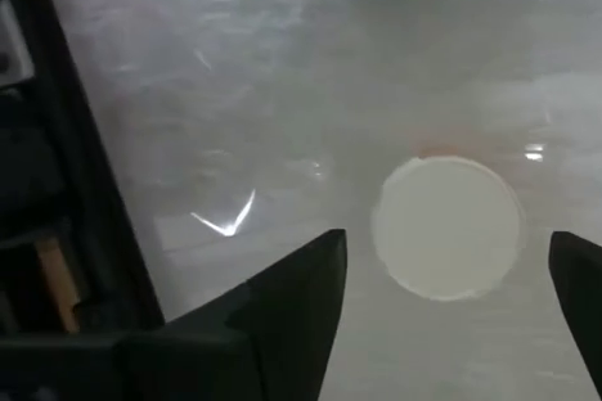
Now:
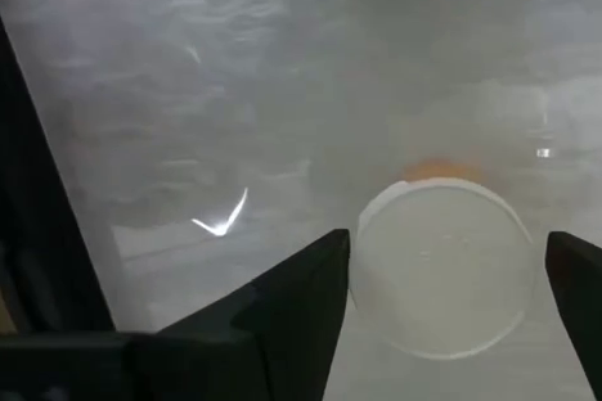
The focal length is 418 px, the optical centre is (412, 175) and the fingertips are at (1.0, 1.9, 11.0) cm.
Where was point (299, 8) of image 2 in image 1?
[315, 16]
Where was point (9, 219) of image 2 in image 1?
[73, 202]
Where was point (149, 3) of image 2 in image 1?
[187, 17]
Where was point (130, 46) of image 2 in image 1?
[170, 53]
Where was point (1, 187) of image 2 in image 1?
[67, 175]
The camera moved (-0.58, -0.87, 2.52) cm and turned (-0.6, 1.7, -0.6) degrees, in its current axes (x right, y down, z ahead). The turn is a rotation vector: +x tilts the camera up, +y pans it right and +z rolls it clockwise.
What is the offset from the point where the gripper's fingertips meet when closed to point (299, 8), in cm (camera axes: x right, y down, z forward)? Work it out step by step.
In image 1: (315, 16)
Lens distortion: small
Without the rotation = (315, 16) rotated by (0.6, -1.7, 0.6) degrees = (303, 9)
Disparity in x = 303 − 299 = 4 px, too small to triangulate
Estimated depth ≈ 15.8 cm
Right of the camera = (x − centre x) × depth ÷ focal length = (299 − 412) × 15.8 ÷ 418 = -4.3 cm
Down from the camera = (y − centre y) × depth ÷ focal length = (8 − 175) × 15.8 ÷ 418 = -6.3 cm
From the fingertips = (right, down, depth) − fingertips = (-4.3, -6.3, 15.8) − (1.0, 1.9, 11.0) = (-5.3, -8.2, 4.8) cm
Would closing now pinch that exact spot? no
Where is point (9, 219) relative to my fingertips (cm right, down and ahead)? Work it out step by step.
In image 1: (73, 202)
Lens distortion: small
Without the rotation = (73, 202) rotated by (0.6, -1.7, 0.6) degrees = (52, 195)
Disparity in x = 52 − 9 = 43 px
Pixels from centre = 52 − 412 = -360 px
Depth = (focal length × move right − pixels from centre × move ahead) ÷ disparity = (418 × (-0.58) − (-360) × 2.52) ÷ 43 = (-242.44 − (-907.2)) ÷ 43 = 664.76 ÷ 43 = 15.5 cm
Right of the camera ≈ -15.1 cm
Down from the camera ≈ 1.7 cm
From the fingertips = (right, down, depth) − fingertips = (-15.1, 1.7, 15.5) − (1.0, 1.9, 11.0) = (-16.1, -0.2, 4.5) cm
Would closing now pinch that exact spot? no
